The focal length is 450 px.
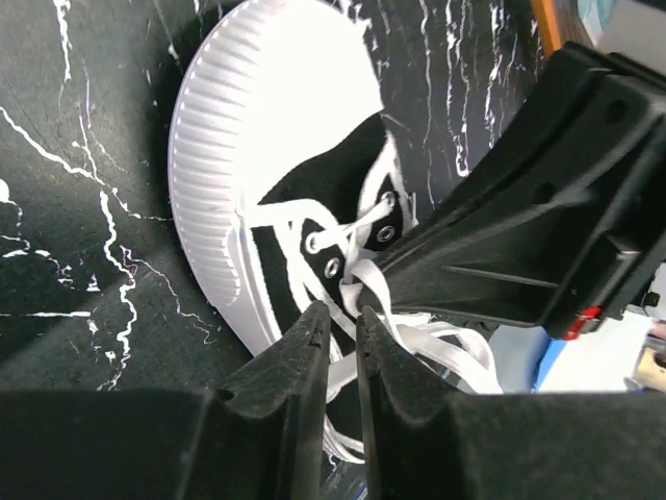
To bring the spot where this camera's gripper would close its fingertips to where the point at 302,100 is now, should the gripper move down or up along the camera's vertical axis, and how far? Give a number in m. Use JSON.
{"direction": "up", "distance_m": 0.069}

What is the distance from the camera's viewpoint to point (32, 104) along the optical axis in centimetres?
12.7

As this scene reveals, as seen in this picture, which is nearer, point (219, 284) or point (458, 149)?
point (219, 284)

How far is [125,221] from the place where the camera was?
0.516ft

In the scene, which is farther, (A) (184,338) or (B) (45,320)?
(A) (184,338)

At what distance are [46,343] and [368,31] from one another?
7.66 inches

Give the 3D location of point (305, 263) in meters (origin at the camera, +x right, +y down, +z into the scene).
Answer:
(-0.010, 0.005, 0.170)

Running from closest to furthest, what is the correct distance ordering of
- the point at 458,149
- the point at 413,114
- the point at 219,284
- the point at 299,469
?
the point at 299,469 → the point at 219,284 → the point at 413,114 → the point at 458,149

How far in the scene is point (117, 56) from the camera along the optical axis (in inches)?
5.53

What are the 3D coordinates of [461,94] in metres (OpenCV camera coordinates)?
(0.092, -0.111, 0.318)

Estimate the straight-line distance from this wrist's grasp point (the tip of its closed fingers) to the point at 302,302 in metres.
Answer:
0.029

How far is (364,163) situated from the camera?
182mm

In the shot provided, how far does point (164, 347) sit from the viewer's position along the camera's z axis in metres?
0.185

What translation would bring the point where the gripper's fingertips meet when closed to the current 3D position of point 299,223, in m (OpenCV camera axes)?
(-0.015, -0.029, 0.016)

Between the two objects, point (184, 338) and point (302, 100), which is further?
point (184, 338)

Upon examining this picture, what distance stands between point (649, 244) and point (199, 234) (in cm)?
16.0

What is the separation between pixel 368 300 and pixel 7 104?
5.06 inches

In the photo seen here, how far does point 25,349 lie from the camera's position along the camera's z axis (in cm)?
14.4

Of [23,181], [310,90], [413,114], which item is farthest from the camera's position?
[413,114]

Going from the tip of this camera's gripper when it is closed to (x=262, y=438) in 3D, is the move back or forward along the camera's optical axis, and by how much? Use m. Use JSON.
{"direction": "back", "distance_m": 0.102}

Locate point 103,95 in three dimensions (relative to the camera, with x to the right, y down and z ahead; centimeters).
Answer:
(-7.1, -4.8, 14.1)

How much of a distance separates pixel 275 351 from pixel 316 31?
0.352 feet

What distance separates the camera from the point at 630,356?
8.248 feet

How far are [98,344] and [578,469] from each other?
16.8 centimetres

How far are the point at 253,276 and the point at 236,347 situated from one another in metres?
0.067

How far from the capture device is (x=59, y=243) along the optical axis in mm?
143

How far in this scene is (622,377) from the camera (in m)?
2.426
